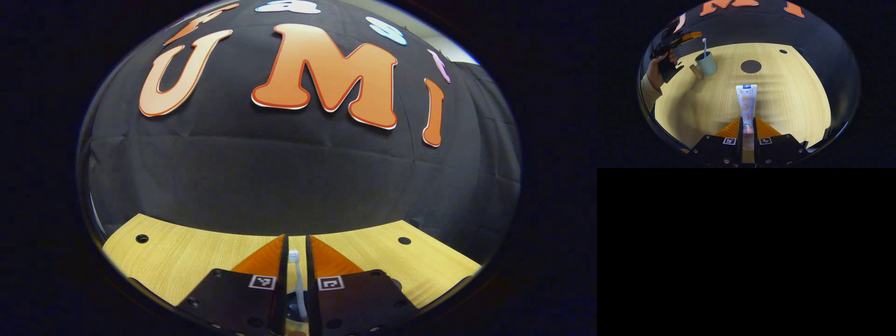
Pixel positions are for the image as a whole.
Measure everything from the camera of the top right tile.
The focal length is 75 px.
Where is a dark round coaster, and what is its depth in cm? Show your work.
Location: (751, 66)
Edge pixels: (740, 66), (761, 66)
Size in the image = 761 - 740 = 21 px
True size ≈ 9.5 cm
Distance from the camera = focal length · true size / size in the image = 75 · 9.5 / 21 = 33.9 cm
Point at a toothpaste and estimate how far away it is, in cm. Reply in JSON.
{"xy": [746, 100], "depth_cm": 11.2}
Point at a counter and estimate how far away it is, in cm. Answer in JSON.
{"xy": [788, 93], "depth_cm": 24.2}
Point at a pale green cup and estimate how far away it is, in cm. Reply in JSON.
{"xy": [706, 63], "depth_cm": 26.5}
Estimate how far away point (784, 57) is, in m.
0.367
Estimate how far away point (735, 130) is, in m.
0.093
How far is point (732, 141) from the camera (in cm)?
6.0
